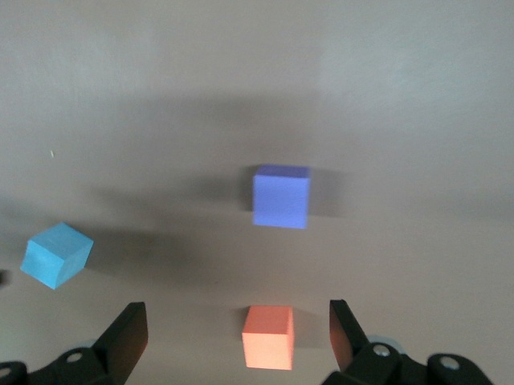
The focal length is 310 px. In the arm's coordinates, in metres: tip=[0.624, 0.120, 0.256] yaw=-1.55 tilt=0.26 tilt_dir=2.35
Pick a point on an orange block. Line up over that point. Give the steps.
Orange block: at (268, 332)
Where the gripper would land: (280, 197)
Gap right in the image ~ -0.014 m
Gap up in the image ~ -0.194 m
Image right, in the arm's axes = (cos(yaw), sin(yaw)) = (cos(-1.55), sin(-1.55)) = (0.021, -1.000)
Image up, in the arm's axes = (-sin(yaw), cos(yaw)) = (1.000, 0.021)
Move = gap right * image right + gap up * image up = -0.014 * (0.021, -1.000) + (-0.194) * (1.000, 0.021) = (-0.194, 0.010) m
New position = tip + move = (0.624, 0.120) + (-0.194, 0.010) = (0.430, 0.130) m
Length of the move = sqrt((-0.194)**2 + 0.010**2) = 0.194 m
Already lined up (within 0.02 m)? 0.194 >= 0.02, so no
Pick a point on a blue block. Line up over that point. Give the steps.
Blue block: at (281, 186)
Where the gripper would land: (280, 197)
Gap right in the image ~ 0.001 m
Gap up in the image ~ 0.013 m
Image right, in the arm's axes = (cos(yaw), sin(yaw)) = (cos(-1.55), sin(-1.55)) = (0.021, -1.000)
Image up, in the arm's axes = (-sin(yaw), cos(yaw)) = (1.000, 0.021)
Move = gap right * image right + gap up * image up = 0.001 * (0.021, -1.000) + 0.013 * (1.000, 0.021) = (0.013, -0.001) m
New position = tip + move = (0.624, 0.120) + (0.013, -0.001) = (0.637, 0.119) m
Length of the move = sqrt(0.013**2 + (-0.001)**2) = 0.013 m
Already lined up (within 0.02 m)? 0.013 < 0.02, so yes
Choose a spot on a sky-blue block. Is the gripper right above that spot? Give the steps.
Sky-blue block: at (58, 252)
Where the gripper would land: (280, 197)
Gap right in the image ~ -0.320 m
Gap up in the image ~ -0.102 m
Image right, in the arm's axes = (cos(yaw), sin(yaw)) = (cos(-1.55), sin(-1.55)) = (0.021, -1.000)
Image up, in the arm's axes = (-sin(yaw), cos(yaw)) = (1.000, 0.021)
Move = gap right * image right + gap up * image up = -0.320 * (0.021, -1.000) + (-0.102) * (1.000, 0.021) = (-0.109, 0.318) m
New position = tip + move = (0.624, 0.120) + (-0.109, 0.318) = (0.515, 0.438) m
Length of the move = sqrt((-0.109)**2 + 0.318**2) = 0.336 m
Lined up (within 0.02 m)? 0.336 >= 0.02, so no
